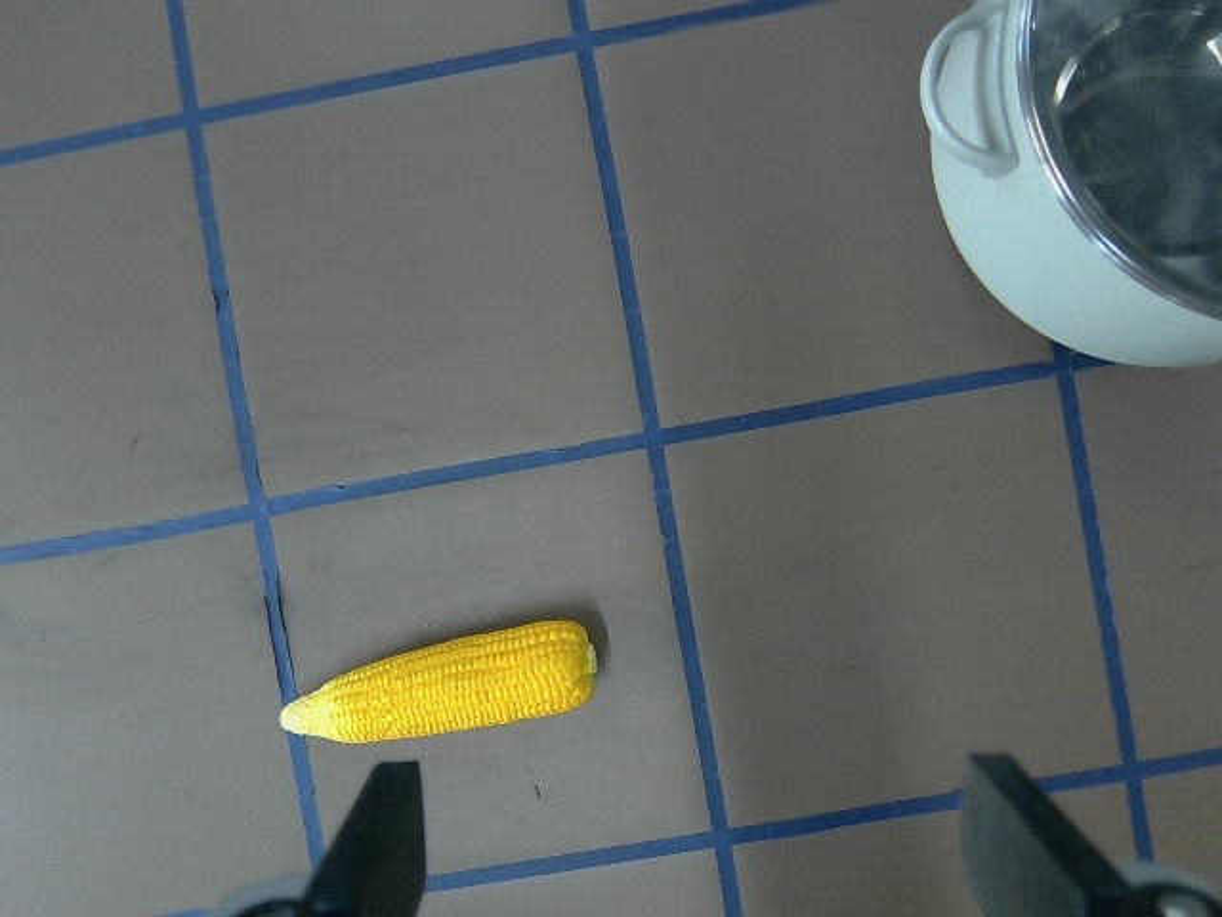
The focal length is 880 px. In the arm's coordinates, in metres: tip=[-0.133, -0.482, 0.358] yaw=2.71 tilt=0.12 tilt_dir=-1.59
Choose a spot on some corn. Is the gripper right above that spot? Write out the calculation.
Corn: pixel (447, 682)
Spot straight below the gripper: (668, 562)
Error right in the image ≈ -0.121 m
Error up in the image ≈ -0.059 m
Image right, in the arm's axes = (cos(yaw), sin(yaw)) = (cos(2.71), sin(2.71)) = (-0.908, 0.418)
Image up, in the arm's axes = (-sin(yaw), cos(yaw)) = (-0.418, -0.908)
Move = error right × image right + error up × image up = -0.121 × (-0.908, 0.418) + (-0.059) × (-0.418, -0.908) = (0.135, 0.003) m
Target = tip + move = (-0.133, -0.482) + (0.135, 0.003) = (0.002, -0.479) m
Distance to move = √(0.135² + 0.003²) = 0.135 m
Lined up (within 0.02 m)? 0.135 ≥ 0.02, so no
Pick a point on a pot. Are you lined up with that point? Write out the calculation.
Pot: pixel (1058, 260)
Spot straight below the gripper: (668, 562)
Error right in the image ≈ 0.178 m
Error up in the image ≈ 0.149 m
Image right, in the arm's axes = (cos(yaw), sin(yaw)) = (cos(2.71), sin(2.71)) = (-0.908, 0.418)
Image up, in the arm's axes = (-sin(yaw), cos(yaw)) = (-0.418, -0.908)
Move = error right × image right + error up × image up = 0.178 × (-0.908, 0.418) + 0.149 × (-0.418, -0.908) = (-0.224, -0.061) m
Target = tip + move = (-0.133, -0.482) + (-0.224, -0.061) = (-0.357, -0.543) m
Distance to move = √((-0.224)² + (-0.061)²) = 0.232 m
Lined up (within 0.02 m)? 0.232 ≥ 0.02, so no
